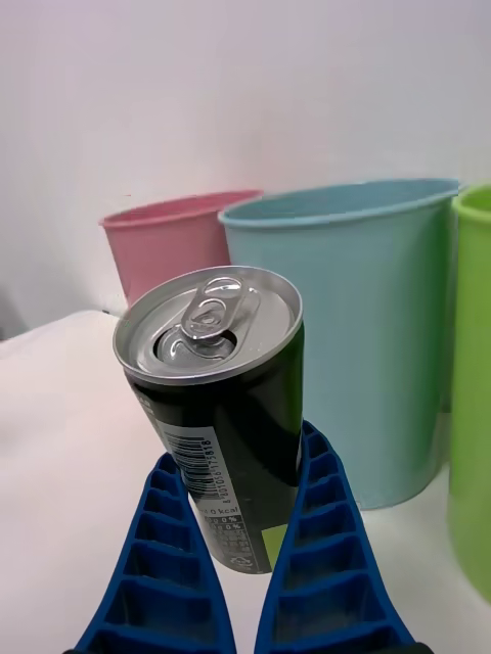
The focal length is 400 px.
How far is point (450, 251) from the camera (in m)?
0.241
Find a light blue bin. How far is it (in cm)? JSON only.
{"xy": [358, 336], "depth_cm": 24.0}
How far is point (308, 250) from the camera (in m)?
0.221
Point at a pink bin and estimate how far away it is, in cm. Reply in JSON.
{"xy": [165, 251], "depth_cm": 33.0}
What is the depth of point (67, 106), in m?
0.611
